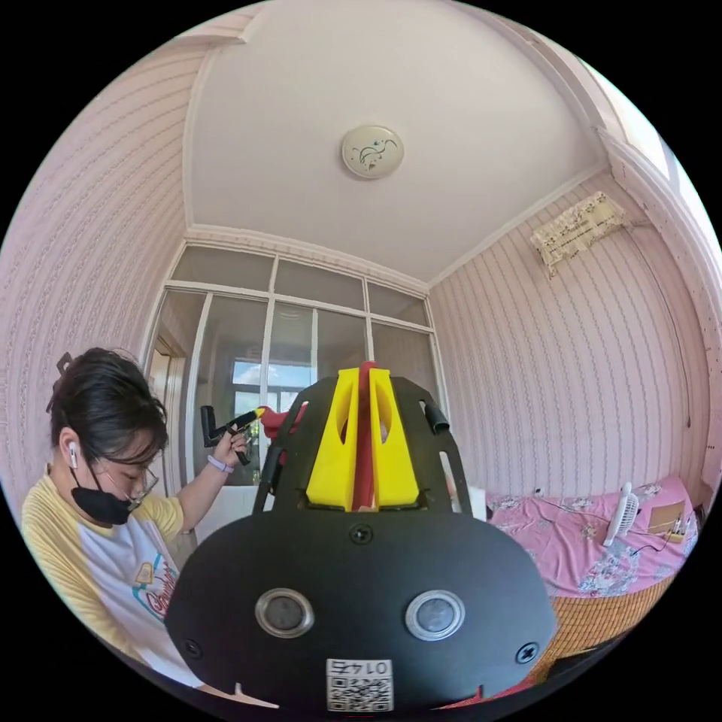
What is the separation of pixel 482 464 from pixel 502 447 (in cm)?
29.9

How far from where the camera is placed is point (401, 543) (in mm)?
41

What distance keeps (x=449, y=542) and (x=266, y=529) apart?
0.157ft

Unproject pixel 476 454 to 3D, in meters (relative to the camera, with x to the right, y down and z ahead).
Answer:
(1.225, 0.932, 1.932)

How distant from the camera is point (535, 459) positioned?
1.364 m

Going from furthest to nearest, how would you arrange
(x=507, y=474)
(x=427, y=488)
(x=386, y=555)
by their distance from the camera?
1. (x=507, y=474)
2. (x=427, y=488)
3. (x=386, y=555)

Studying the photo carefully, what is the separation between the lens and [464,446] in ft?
6.792

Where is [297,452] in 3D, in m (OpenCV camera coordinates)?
(-0.023, 0.031, 0.070)

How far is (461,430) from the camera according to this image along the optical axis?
2142 millimetres

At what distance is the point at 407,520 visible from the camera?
46mm

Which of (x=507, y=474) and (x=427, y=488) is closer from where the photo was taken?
(x=427, y=488)

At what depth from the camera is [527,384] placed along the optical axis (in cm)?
153.2

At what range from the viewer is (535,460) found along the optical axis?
4.484 ft

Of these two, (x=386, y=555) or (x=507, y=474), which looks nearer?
(x=386, y=555)

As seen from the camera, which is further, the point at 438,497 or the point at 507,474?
the point at 507,474

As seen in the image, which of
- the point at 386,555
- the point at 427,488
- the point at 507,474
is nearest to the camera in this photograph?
the point at 386,555

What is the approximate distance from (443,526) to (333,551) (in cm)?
2.9

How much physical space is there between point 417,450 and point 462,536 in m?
0.034

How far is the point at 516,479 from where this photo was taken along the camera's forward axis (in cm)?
147.9

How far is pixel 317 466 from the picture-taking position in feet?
0.216

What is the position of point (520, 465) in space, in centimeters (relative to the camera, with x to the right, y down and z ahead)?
(146.8, 90.3, 147.9)

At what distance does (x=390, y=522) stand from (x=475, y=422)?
7.724 ft
